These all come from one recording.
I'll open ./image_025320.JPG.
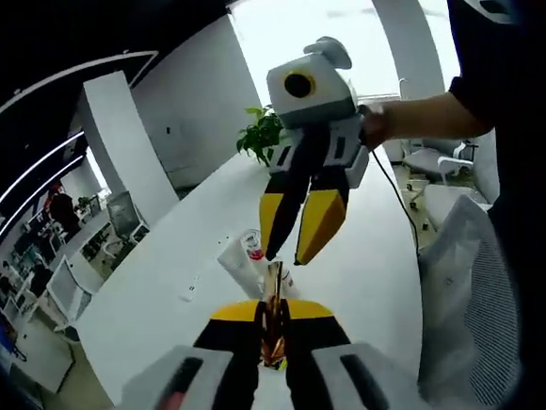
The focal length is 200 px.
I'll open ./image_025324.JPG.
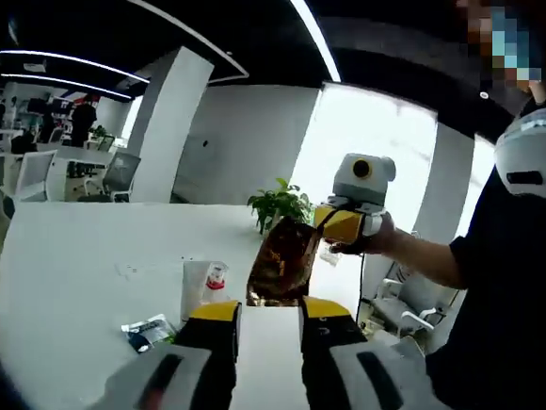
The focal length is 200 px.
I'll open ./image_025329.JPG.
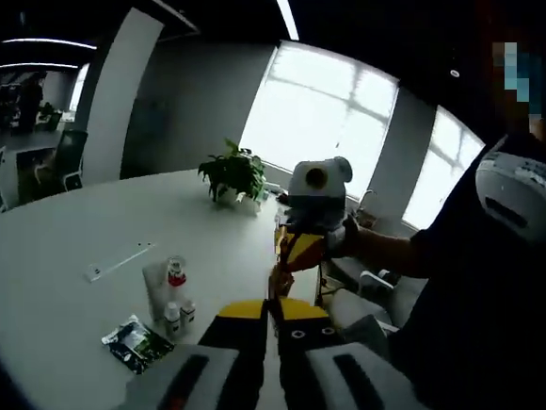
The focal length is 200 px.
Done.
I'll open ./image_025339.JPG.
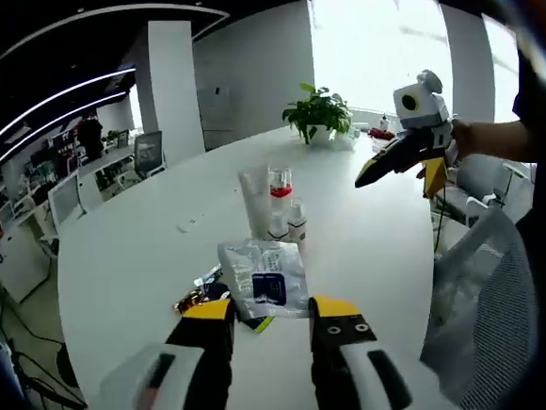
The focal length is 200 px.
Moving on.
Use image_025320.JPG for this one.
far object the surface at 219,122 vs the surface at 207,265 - The surface at 219,122.
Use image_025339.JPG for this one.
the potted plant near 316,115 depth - 95 centimetres.
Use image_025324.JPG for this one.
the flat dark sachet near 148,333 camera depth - 29 centimetres.
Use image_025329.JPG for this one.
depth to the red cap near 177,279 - 35 centimetres.
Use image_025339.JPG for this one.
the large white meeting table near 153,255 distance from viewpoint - 41 centimetres.
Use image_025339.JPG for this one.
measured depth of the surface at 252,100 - 280 centimetres.
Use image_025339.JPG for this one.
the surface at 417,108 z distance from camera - 19 centimetres.
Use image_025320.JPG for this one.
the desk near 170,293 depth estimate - 52 centimetres.
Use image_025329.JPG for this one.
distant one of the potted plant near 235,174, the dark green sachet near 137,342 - The potted plant.
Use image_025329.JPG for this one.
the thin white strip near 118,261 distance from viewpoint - 44 centimetres.
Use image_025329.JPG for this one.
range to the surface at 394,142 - 211 centimetres.
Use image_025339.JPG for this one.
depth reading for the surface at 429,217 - 45 centimetres.
